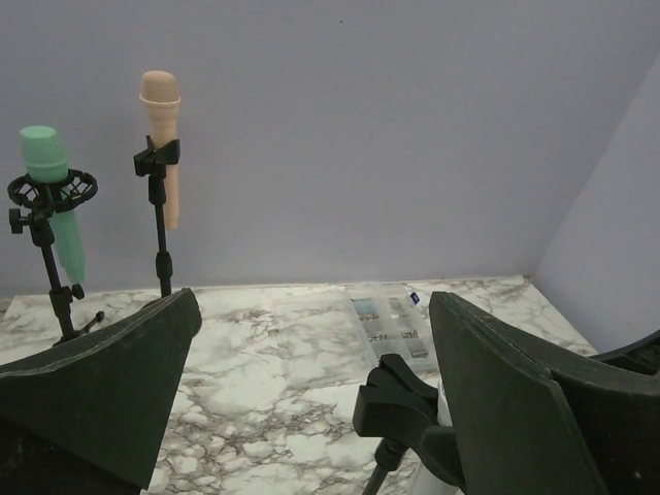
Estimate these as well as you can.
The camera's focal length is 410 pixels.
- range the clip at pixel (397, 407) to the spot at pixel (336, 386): 16.1 inches
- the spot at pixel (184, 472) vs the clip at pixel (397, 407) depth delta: 9.5 inches
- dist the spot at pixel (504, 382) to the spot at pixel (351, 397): 23.4 inches
